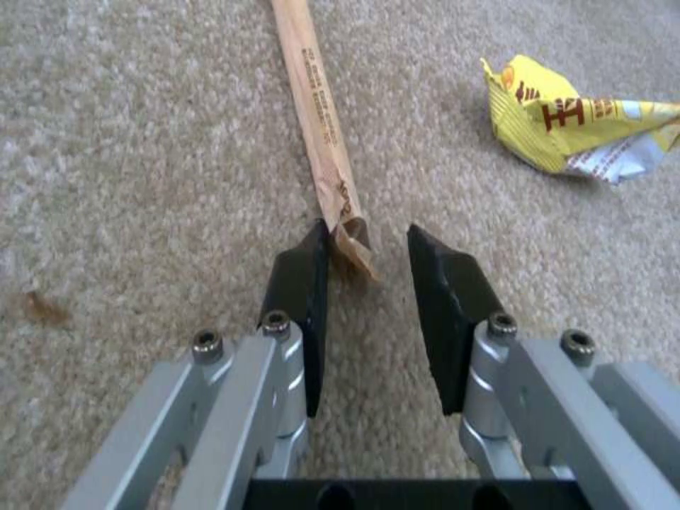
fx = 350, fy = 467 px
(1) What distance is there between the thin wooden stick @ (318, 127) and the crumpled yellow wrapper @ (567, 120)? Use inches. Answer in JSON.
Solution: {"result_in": 5.3}
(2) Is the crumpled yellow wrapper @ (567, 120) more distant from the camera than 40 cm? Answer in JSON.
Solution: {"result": false}
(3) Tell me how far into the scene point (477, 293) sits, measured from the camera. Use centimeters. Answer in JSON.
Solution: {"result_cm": 9.2}
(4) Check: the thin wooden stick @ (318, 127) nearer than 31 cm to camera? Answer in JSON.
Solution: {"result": true}
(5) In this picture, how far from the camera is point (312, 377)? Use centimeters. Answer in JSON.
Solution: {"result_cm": 8.8}
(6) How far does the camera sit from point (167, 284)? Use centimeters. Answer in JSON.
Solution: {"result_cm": 10.7}
